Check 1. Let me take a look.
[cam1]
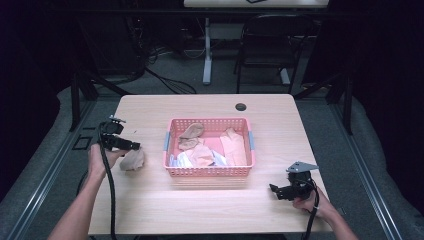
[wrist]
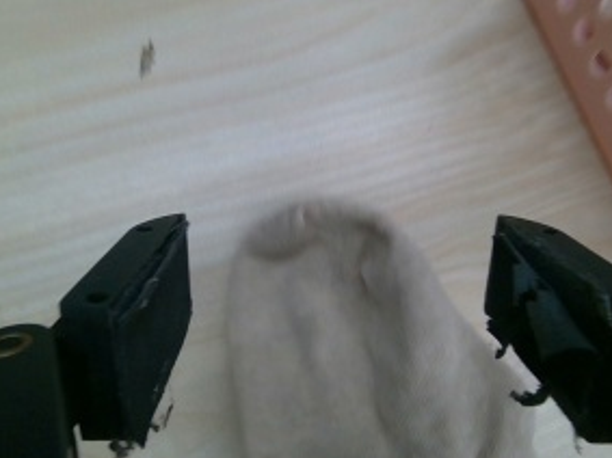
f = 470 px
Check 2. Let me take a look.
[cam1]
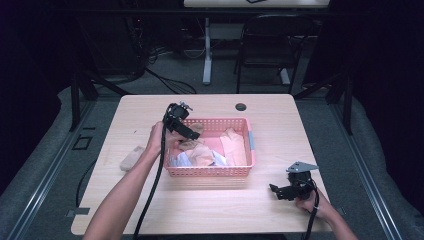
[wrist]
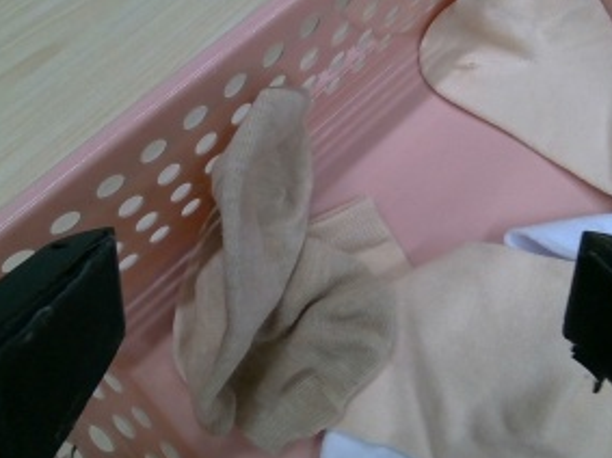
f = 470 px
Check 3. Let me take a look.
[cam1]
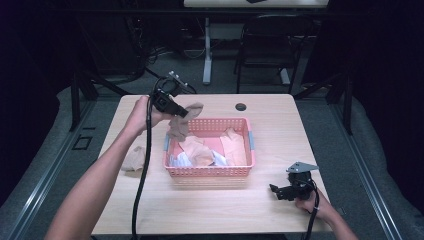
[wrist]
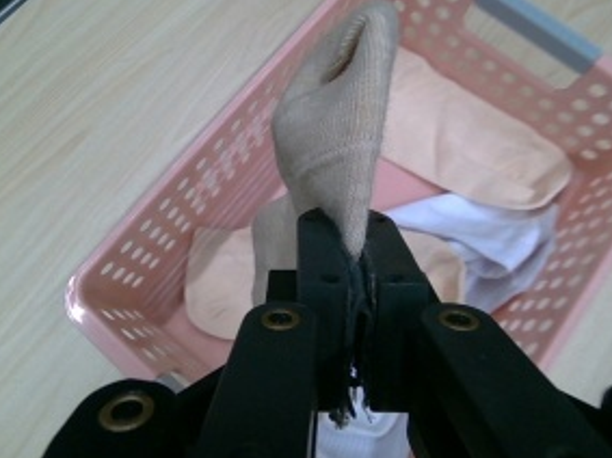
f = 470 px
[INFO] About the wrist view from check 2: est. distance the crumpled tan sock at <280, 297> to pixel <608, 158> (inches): 6
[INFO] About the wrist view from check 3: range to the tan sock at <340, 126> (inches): 4
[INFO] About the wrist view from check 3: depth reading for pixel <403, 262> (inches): 4
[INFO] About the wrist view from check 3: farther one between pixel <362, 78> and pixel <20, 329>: pixel <20, 329>
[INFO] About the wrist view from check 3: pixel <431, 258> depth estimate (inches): 11
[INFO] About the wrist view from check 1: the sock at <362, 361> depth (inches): 7
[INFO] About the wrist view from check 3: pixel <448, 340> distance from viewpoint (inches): 3
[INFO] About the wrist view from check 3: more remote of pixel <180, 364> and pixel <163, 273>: pixel <163, 273>
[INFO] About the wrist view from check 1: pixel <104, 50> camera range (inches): 8
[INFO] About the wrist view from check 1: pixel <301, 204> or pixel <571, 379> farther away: pixel <301, 204>
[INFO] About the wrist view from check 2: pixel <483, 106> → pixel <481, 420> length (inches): 5
